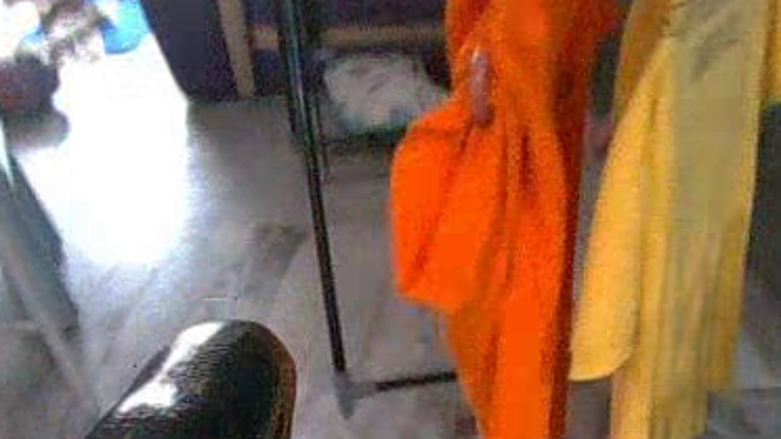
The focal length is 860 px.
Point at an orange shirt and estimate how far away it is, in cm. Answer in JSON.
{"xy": [486, 192], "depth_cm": 48.9}
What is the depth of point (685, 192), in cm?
57.6
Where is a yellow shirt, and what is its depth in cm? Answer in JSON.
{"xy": [708, 38], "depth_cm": 53.0}
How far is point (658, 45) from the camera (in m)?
0.494
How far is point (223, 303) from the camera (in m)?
1.335
